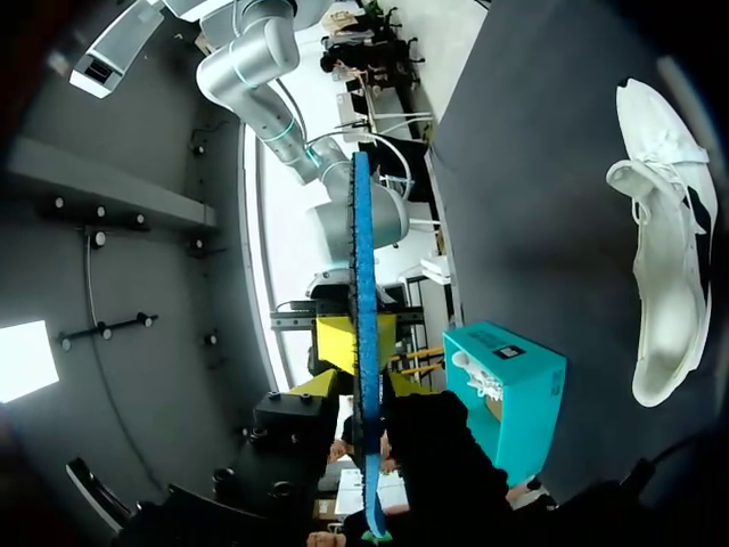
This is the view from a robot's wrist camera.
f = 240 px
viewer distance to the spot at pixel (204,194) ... 282.2 centimetres.
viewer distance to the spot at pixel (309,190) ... 315.6 centimetres.
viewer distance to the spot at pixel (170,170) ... 209.5 centimetres.
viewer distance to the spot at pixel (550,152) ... 24.9 centimetres.
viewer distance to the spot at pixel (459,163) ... 60.7 centimetres.
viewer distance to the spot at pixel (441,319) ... 306.2 centimetres.
